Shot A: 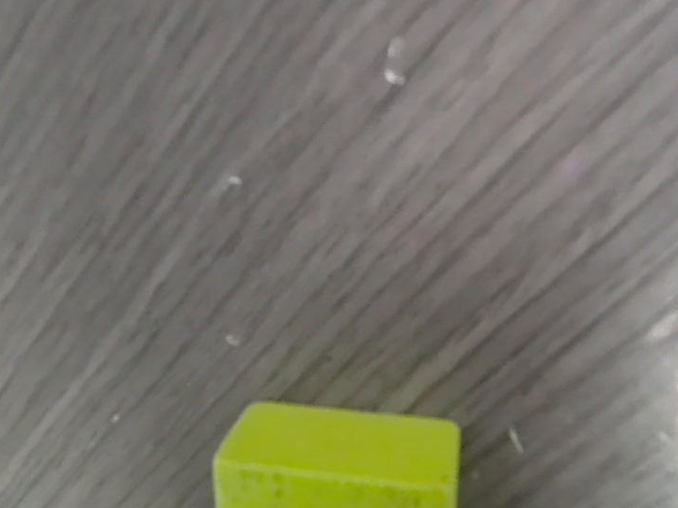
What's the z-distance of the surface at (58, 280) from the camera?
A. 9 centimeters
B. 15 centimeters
A
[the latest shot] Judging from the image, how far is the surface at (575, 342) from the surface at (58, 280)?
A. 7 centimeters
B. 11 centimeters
A
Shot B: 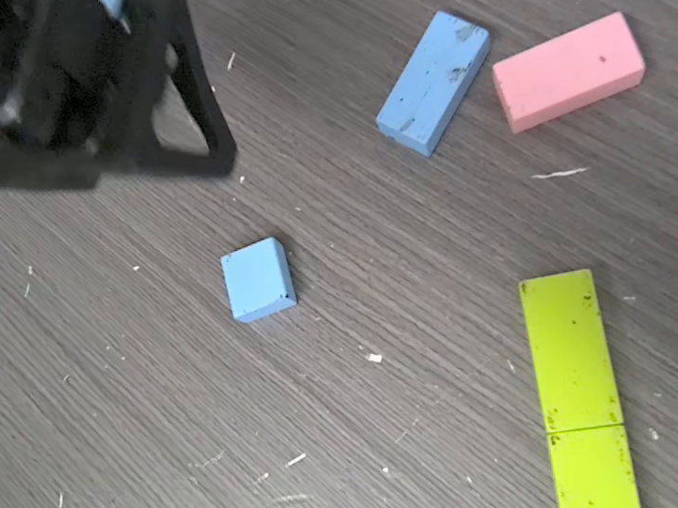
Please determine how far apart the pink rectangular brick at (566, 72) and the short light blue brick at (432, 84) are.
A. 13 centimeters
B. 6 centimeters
B
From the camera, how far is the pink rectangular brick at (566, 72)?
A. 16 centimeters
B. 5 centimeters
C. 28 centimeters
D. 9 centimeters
C
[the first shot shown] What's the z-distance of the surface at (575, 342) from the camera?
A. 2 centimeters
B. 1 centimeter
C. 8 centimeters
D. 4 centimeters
C
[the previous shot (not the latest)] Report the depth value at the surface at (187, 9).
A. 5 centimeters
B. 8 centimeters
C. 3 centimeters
B
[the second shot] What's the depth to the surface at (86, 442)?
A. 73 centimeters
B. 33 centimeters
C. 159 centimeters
B
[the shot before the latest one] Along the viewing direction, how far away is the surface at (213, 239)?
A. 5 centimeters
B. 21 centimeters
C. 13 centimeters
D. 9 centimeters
D
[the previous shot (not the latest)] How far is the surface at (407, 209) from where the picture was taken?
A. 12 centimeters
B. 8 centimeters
B
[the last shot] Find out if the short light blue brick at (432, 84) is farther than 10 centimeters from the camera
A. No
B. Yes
B
